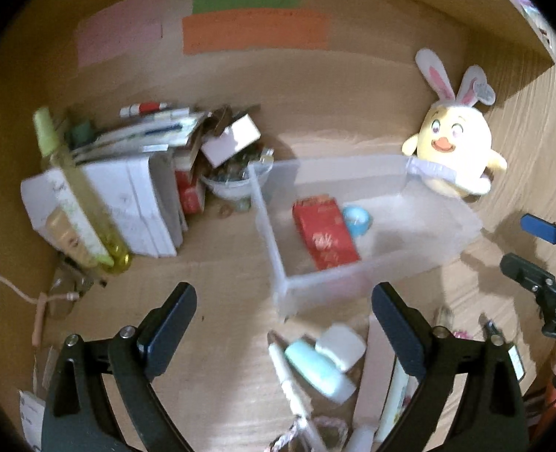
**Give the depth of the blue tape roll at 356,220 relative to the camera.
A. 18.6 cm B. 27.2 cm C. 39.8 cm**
B

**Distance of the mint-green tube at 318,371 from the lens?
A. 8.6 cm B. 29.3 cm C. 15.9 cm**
C

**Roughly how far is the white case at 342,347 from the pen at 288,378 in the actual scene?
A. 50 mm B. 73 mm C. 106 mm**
A

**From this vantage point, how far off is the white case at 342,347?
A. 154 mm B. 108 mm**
A

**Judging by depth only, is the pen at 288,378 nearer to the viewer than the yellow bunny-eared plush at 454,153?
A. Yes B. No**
A

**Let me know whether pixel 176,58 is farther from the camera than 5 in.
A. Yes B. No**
A

